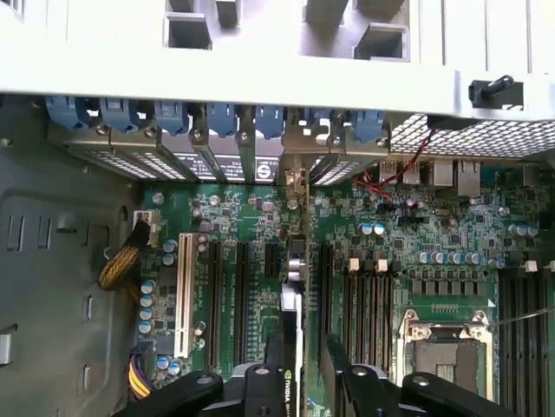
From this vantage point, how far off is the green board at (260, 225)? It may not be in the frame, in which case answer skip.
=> 26 cm, roughly.
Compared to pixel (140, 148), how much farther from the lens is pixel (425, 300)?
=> It's 11 cm farther away.
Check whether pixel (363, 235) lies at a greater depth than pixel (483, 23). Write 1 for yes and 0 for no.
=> 0
